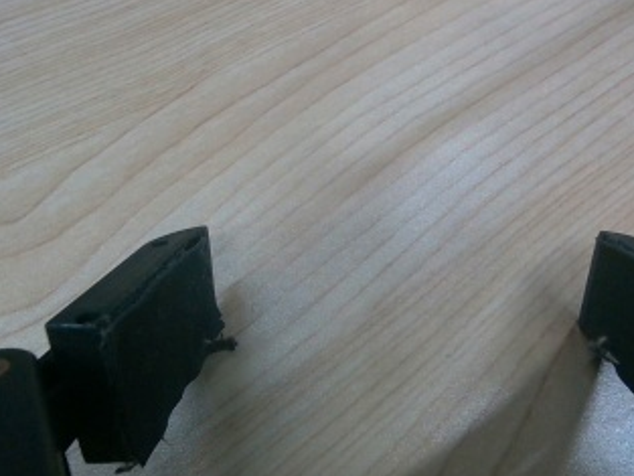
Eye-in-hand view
<question>I'm checking: the spot at column 185, row 244 further than 5 centimeters from the camera?
A) Yes
B) No</question>
<answer>A)</answer>
<question>I'm checking: the spot at column 75, row 77 further than 8 centimeters from the camera?
A) No
B) Yes</question>
<answer>B)</answer>
<question>I'm checking: the spot at column 602, row 446 further than 13 centimeters from the camera?
A) Yes
B) No</question>
<answer>B)</answer>
<question>I'm checking: the spot at column 278, row 424 further than 6 centimeters from the camera?
A) No
B) Yes</question>
<answer>B)</answer>
<question>I'm checking: the spot at column 594, row 430 further than 6 centimeters from the camera?
A) No
B) Yes</question>
<answer>B)</answer>
<question>I'm checking: the spot at column 472, row 25 further than 20 centimeters from the camera?
A) No
B) Yes</question>
<answer>A)</answer>
<question>How far away from the viewer does the spot at column 616, row 450 sit?
A) 8.3 centimeters
B) 38.1 centimeters
C) 81.6 centimeters
D) 17.7 centimeters</question>
<answer>A)</answer>
